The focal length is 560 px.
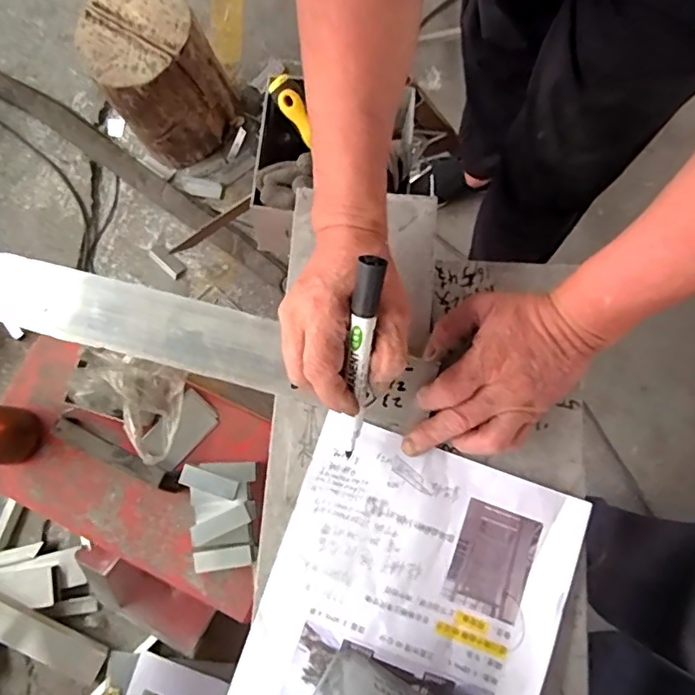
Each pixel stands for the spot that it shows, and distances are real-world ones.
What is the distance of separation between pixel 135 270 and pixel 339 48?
0.929 metres

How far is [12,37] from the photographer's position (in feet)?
4.043

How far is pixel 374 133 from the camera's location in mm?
376

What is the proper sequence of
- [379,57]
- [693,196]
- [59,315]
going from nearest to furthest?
[693,196] → [379,57] → [59,315]

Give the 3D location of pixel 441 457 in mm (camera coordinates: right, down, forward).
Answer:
(73, 86, 443)

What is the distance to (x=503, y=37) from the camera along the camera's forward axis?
2.496 feet

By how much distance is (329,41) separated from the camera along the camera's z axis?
0.359m

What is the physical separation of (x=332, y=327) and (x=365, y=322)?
22 millimetres

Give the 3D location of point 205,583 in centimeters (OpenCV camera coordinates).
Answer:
(-18.9, 31.2, 73.0)

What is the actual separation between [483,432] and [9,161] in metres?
1.216

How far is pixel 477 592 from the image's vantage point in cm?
42.6

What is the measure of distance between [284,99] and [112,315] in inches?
10.65

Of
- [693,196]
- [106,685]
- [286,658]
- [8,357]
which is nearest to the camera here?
[693,196]

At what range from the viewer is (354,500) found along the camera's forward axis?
432 mm

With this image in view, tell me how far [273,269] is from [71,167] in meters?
0.498

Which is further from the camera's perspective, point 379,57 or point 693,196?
point 379,57

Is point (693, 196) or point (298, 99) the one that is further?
point (298, 99)

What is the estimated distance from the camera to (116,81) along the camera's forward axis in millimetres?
926

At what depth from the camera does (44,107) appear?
120.0 cm

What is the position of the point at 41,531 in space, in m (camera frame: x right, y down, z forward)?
(-0.594, 0.356, 1.057)

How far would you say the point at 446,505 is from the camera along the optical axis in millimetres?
435

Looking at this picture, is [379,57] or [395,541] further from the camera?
[395,541]

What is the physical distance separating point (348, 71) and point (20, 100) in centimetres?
114.7
